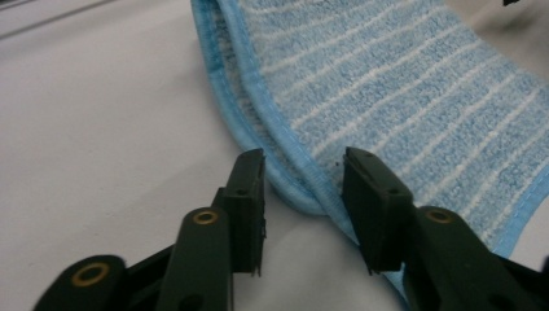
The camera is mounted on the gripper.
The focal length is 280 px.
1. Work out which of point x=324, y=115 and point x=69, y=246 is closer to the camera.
point x=69, y=246
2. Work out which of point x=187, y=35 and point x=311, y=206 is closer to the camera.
point x=311, y=206
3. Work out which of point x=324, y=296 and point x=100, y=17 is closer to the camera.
point x=324, y=296
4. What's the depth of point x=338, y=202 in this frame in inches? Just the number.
4.0
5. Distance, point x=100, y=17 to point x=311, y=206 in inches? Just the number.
6.0
